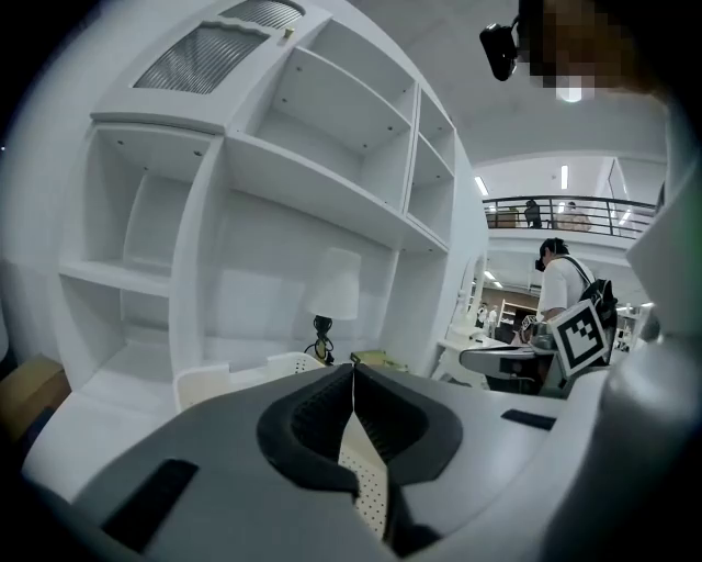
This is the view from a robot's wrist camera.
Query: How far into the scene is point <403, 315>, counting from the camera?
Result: Point <403, 315> appears at a camera distance of 68.7 cm.
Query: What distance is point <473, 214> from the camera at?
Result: The distance between the lens and point <473, 214> is 127.8 cm.
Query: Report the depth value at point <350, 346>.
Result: The z-distance from the camera to point <350, 346> is 67.1 cm.
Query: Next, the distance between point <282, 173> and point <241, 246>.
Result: Point <282, 173> and point <241, 246> are 25.2 cm apart.
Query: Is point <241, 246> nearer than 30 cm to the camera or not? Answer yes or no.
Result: no
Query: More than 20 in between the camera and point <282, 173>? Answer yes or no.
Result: no
